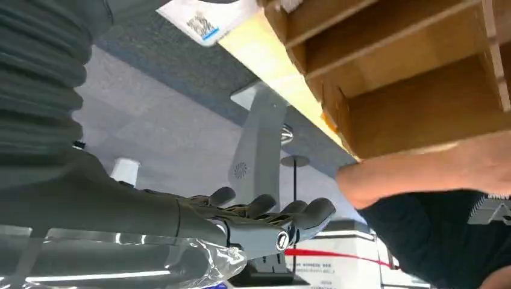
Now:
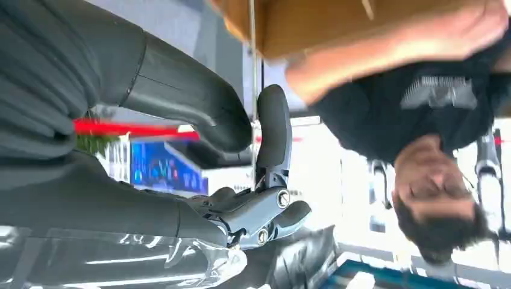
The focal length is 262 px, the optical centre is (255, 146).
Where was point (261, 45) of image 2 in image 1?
[358, 145]
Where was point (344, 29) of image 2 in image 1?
[472, 128]
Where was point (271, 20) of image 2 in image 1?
[368, 121]
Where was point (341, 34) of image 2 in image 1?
[470, 133]
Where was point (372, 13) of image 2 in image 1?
out of view
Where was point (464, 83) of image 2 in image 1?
out of view
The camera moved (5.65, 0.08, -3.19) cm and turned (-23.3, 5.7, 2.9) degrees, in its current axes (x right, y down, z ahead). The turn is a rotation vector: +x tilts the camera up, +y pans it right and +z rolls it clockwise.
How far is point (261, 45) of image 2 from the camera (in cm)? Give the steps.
Same point in image 1: (358, 145)
Lens distortion: small
Corrected for the turn = (358, 145) rotated by (23.3, -5.7, -2.9) degrees = (334, 29)
Parallax in x = 334 - 261 = 73 px
Pixels from centre = 334 - 255 = 79 px
Depth = (focal length * move right - pixels from centre * move ahead) / parallax = (262 * 5.65 - 79 * (-3.19)) / 73 = (1480.3 - (-252.01)) / 73 = 1732.31 / 73 = 23.7 cm
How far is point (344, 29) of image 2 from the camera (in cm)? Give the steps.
Same point in image 1: (472, 128)
Lens distortion: small
Corrected for the turn = (472, 128) rotated by (23.3, -5.7, -2.9) degrees = (450, 6)
Parallax in x = 450 - 344 = 106 px
Pixels from centre = 450 - 255 = 195 px
Depth = (focal length * move right - pixels from centre * move ahead) / parallax = (262 * 5.65 - 195 * (-3.19)) / 106 = (1480.3 - (-622.05)) / 106 = 2102.35 / 106 = 19.8 cm
